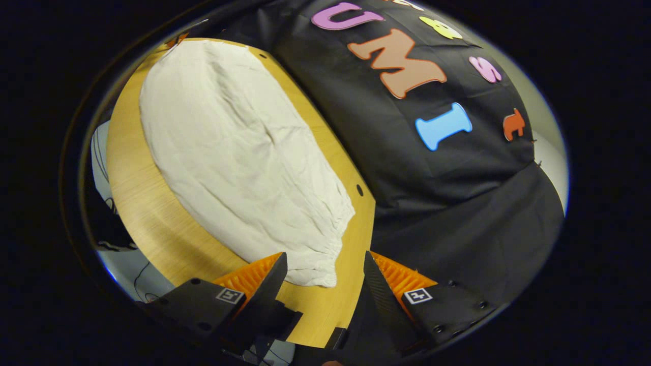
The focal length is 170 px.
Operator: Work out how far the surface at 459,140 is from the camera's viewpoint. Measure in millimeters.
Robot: Approximately 520 millimetres.
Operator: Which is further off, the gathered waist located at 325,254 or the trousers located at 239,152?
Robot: the gathered waist
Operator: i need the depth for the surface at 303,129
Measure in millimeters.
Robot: I'd say 463 millimetres.
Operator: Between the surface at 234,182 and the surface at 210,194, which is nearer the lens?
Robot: That would be the surface at 210,194.
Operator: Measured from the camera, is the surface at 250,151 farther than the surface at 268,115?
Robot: nope
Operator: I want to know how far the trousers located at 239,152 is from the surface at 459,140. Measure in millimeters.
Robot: About 808 millimetres.
